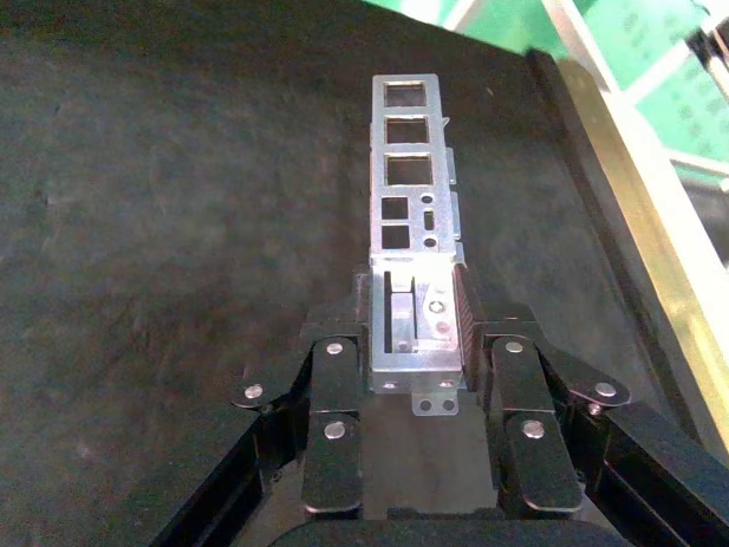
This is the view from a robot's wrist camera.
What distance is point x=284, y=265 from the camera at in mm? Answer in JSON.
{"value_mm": 229}
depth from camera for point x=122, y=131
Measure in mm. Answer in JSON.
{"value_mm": 216}
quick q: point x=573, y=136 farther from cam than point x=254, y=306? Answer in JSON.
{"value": true}
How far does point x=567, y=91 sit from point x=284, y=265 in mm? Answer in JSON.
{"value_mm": 302}
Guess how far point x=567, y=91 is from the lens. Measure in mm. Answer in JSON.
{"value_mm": 407}
